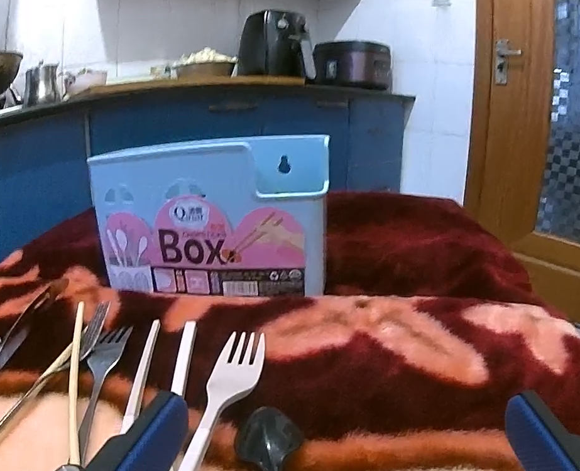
(1) Estimate how far the spot at [111, 339] lies from the spot at [68, 21] in the physical scene. Roughly is fine. Don't use digits.
Solution: One hundred twenty-two centimetres
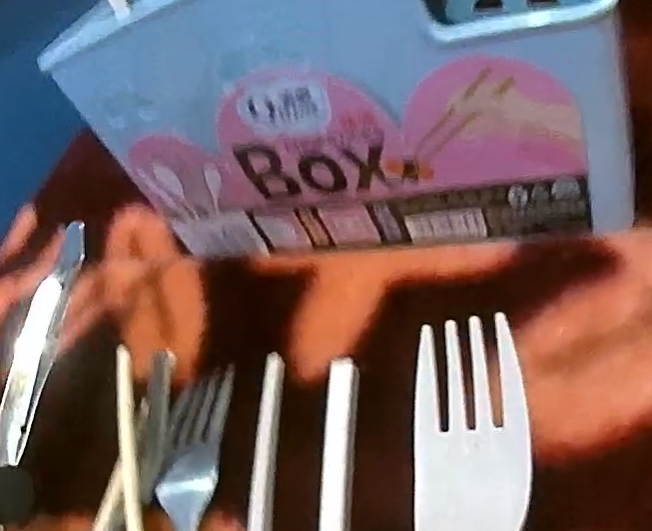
(2) Estimate how far the spot at [489, 228] lies from the spot at [377, 137] in the physical scene. Roughly is fine. Don't use digits.
Solution: Five centimetres
